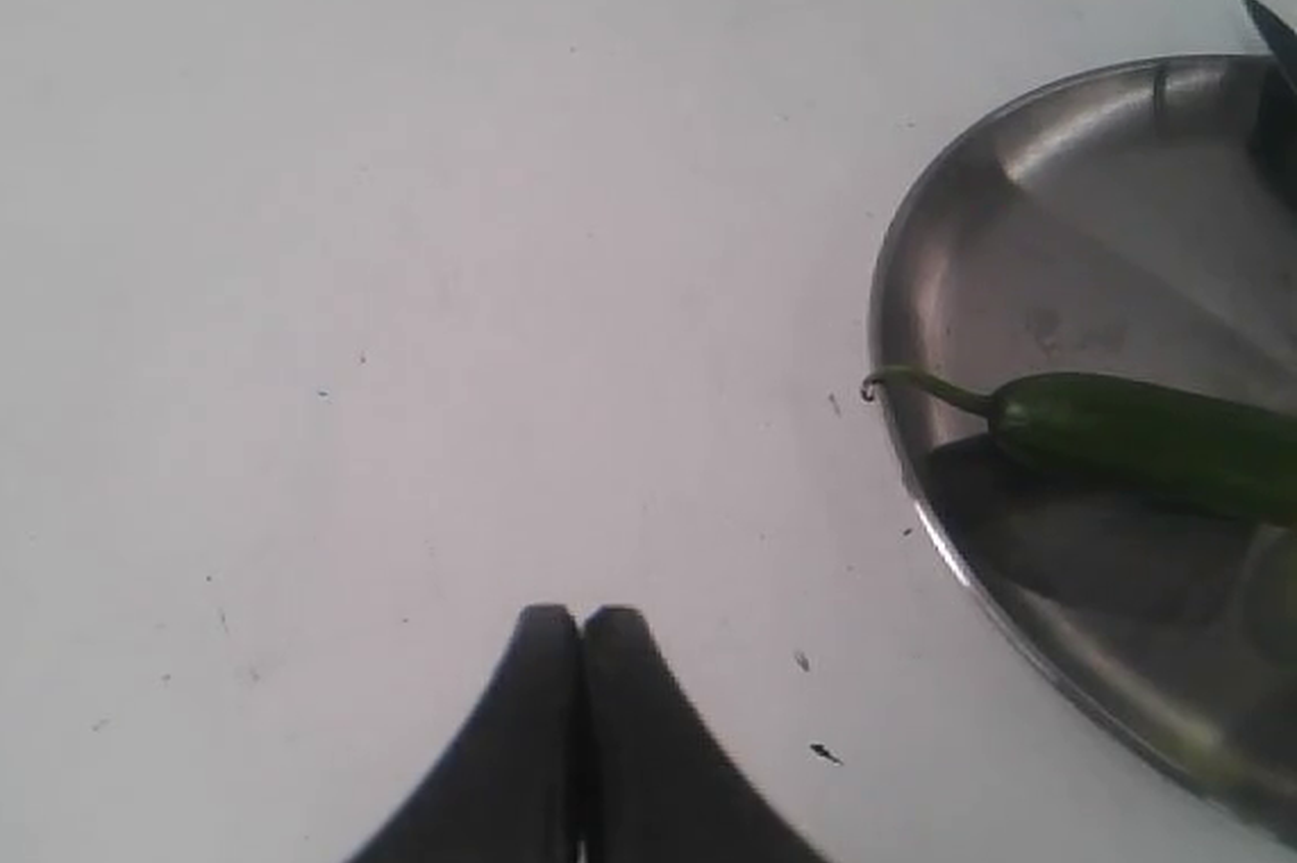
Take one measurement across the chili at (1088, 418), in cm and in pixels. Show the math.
True size: about 2.5 cm
Edges: (1077, 468), (1098, 374)
Size in pixels = sqrt((1098 - 1077)^2 + (468 - 374)^2) = 96 px
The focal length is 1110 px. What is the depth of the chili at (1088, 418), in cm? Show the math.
Distance from the camera = focal length * true size / size in pixels = 1110 * 2.5 / 96 = 28.9 cm
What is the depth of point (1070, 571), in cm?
28.1
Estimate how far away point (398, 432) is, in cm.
31.1
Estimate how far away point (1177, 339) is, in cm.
31.7
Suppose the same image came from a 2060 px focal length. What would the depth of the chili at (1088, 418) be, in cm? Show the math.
Distance from the camera = focal length * true size / size in pixels = 2060 * 2.5 / 96 = 53.6 cm
